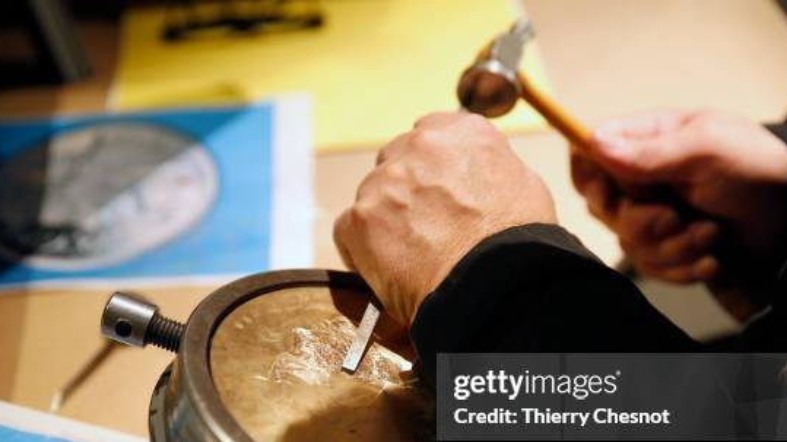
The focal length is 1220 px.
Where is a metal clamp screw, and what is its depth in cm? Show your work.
Pixel: (139, 323)
Opposite edges: (104, 309), (181, 339)
Size in pixels = √((181 - 104)² + (339 - 309)²) = 83 px
True size ≈ 4.4 cm
Distance = focal length · true size / size in pixels = 1220 · 4.4 / 83 = 64.7 cm
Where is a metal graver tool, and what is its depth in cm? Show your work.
Pixel: (361, 337)
Opposite edges: (348, 371), (374, 304)
Size in pixels = √((374 - 348)² + (371 - 304)²) = 72 px
True size ≈ 3.9 cm
Distance = focal length · true size / size in pixels = 1220 · 3.9 / 72 = 66.1 cm
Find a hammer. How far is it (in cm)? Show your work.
Pixel: (513, 86)
Opposite edges: (478, 54), (761, 305)
Size in pixels = √((761 - 478)² + (305 - 54)²) = 378 px
True size ≈ 26.2 cm
Distance = focal length · true size / size in pixels = 1220 · 26.2 / 378 = 84.6 cm
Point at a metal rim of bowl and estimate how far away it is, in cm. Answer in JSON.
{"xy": [231, 426], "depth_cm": 60.1}
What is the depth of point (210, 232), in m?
0.976
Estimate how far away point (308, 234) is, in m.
0.976
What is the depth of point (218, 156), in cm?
105.4
